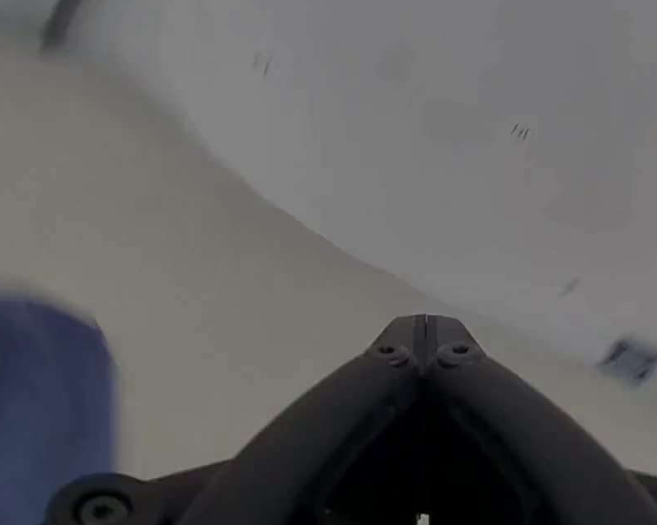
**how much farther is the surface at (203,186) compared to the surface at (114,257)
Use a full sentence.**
From the viewpoint, the surface at (203,186) is farther than the surface at (114,257) by approximately 38.2cm.

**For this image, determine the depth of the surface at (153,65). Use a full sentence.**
The surface at (153,65) lies at roughly 116.0cm from the camera.

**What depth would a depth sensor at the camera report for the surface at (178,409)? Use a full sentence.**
From where the picture was taken, the surface at (178,409) is about 45.1cm away.

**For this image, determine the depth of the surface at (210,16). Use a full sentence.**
The camera sees the surface at (210,16) at a depth of 109.1cm.

